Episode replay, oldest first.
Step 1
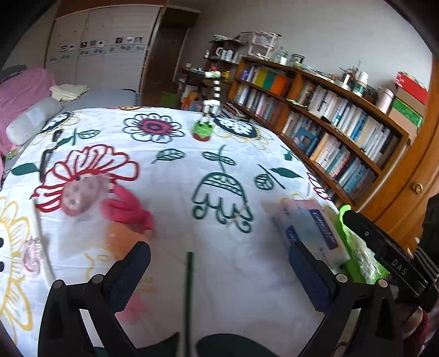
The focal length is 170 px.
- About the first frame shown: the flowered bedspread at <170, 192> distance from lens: 24 cm
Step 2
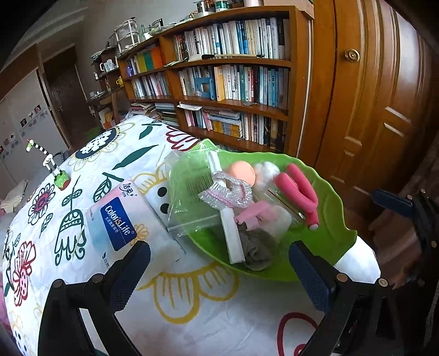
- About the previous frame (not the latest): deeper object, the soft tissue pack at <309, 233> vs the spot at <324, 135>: the spot at <324, 135>
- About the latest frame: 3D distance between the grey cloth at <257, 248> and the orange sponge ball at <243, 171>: 9 cm
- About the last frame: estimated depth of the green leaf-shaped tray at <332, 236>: 16 cm
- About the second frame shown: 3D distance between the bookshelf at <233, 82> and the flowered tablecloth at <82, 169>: 80 cm
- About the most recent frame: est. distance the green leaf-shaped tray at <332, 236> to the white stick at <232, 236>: 12 cm
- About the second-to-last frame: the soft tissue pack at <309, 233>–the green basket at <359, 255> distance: 12 cm
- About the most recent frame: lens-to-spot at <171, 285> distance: 16 cm
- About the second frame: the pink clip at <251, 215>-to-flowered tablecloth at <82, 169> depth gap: 17 cm
